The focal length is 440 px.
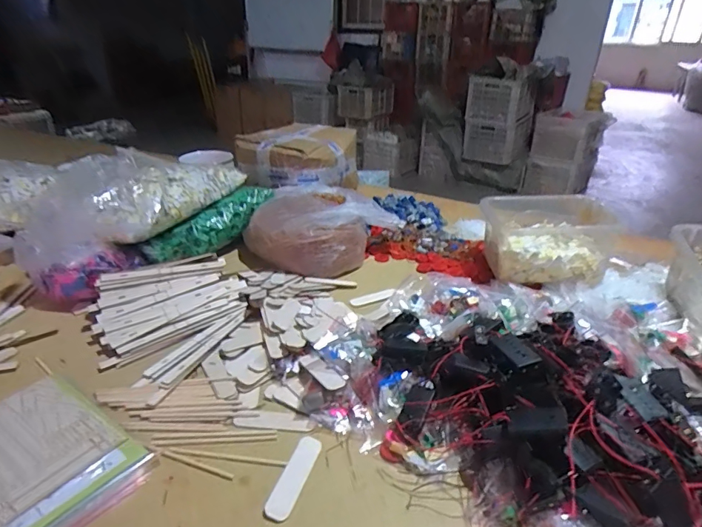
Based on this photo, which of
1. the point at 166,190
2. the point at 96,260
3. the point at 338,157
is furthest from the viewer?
the point at 338,157

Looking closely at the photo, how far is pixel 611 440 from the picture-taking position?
1.419 ft

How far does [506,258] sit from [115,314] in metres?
0.675

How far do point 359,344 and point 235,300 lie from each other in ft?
0.855

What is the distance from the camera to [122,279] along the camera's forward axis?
73.3cm

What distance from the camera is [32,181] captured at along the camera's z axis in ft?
3.121

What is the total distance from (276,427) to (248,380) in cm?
8.8

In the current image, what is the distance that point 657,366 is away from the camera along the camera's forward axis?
59.2cm

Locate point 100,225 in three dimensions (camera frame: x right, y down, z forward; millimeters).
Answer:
(-434, -66, 766)

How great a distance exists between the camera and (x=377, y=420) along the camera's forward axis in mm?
558

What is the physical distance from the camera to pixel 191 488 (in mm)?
484

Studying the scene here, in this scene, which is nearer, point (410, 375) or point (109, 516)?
point (109, 516)

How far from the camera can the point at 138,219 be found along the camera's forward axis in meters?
0.797

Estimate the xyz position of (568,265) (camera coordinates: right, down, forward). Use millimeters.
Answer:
(398, 3, 810)

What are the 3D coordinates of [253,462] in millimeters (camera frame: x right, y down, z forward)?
(-112, 230, 511)

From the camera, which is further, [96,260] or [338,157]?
[338,157]

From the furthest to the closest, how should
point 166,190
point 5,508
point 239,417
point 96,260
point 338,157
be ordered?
1. point 338,157
2. point 166,190
3. point 96,260
4. point 239,417
5. point 5,508

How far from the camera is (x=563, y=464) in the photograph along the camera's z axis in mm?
427

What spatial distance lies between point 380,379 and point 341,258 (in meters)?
0.344

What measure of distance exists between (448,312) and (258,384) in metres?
0.304

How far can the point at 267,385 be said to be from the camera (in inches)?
24.24

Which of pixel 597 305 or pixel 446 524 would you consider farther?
pixel 597 305

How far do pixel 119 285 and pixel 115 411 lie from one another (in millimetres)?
233
